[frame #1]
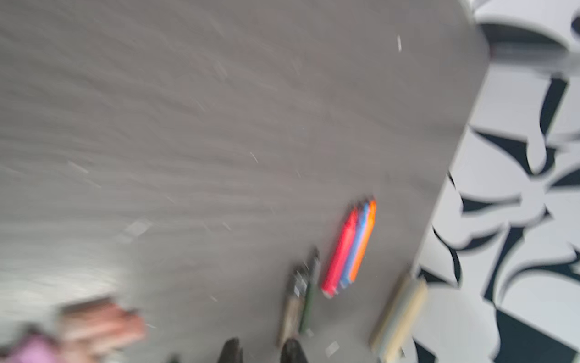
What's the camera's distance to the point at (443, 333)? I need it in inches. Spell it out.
Thirty inches.
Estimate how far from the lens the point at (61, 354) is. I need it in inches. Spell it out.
Seven inches.
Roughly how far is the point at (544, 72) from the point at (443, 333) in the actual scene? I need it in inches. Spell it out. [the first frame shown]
Twenty-two inches.
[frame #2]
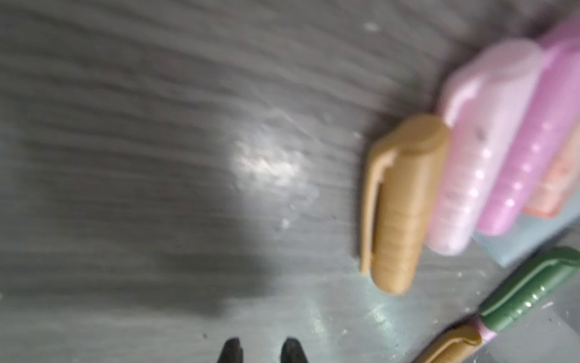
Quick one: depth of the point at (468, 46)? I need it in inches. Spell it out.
Three inches.
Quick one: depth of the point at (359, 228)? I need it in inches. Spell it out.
Four inches.
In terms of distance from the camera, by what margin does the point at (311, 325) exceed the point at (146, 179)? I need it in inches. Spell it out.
Three inches.
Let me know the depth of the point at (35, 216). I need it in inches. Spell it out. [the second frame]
Two inches.
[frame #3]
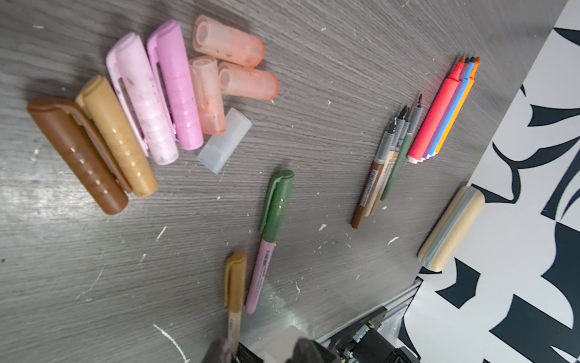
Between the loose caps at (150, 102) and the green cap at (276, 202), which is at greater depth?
The green cap.
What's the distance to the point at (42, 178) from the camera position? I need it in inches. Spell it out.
Five inches.
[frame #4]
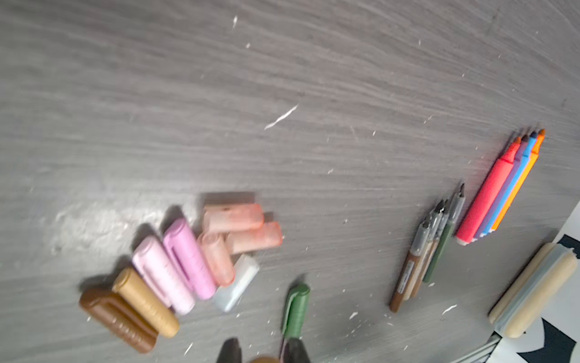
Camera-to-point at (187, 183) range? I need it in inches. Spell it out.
Seven inches.
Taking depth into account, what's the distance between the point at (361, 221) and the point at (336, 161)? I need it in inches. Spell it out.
Three inches.
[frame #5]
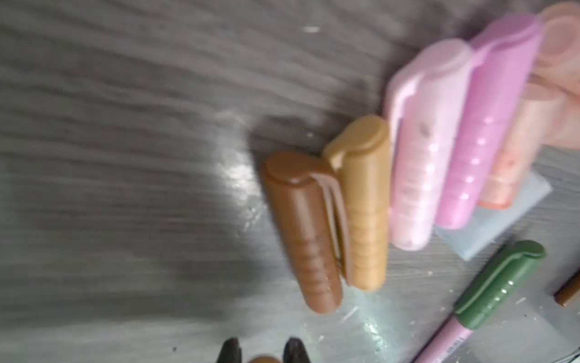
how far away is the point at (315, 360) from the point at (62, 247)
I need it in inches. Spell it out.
Five inches.
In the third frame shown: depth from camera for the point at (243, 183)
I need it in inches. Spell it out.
Nine inches.
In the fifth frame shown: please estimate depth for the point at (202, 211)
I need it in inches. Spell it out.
Three inches.
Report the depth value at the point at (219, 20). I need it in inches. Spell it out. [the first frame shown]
Eight inches.
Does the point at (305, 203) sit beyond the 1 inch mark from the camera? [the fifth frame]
Yes.
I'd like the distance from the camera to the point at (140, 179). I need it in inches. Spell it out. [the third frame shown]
Six inches.
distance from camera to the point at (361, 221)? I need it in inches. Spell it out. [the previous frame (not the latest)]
Eleven inches.
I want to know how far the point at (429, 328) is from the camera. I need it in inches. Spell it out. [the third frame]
Thirty-two inches.
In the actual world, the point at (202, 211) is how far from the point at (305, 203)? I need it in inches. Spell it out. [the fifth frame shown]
One inch.
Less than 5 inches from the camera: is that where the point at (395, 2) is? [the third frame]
No.
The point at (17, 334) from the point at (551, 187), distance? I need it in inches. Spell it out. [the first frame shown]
Thirty-three inches.
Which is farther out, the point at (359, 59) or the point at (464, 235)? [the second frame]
The point at (464, 235).
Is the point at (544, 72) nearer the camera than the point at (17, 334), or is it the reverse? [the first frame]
The point at (17, 334).
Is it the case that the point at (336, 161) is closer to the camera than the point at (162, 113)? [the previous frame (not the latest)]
No.
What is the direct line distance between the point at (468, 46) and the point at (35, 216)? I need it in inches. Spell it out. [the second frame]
Four inches.
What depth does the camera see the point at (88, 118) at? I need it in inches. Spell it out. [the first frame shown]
Seven inches.
